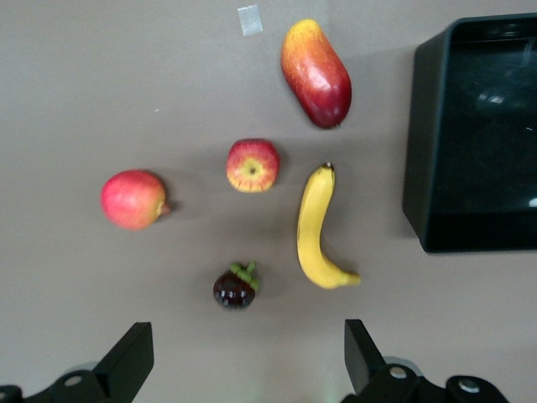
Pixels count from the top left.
In screen terms, is the apple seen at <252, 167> up or down from the banana?
Up
With an aperture of 2 inches, is the gripper too narrow for the oblong fruit seen at <315, 75>? (yes/no)
Yes
The oblong fruit seen at <315, 75> stays where it is. Does the banana need to move up or down in the image to get there?
Up
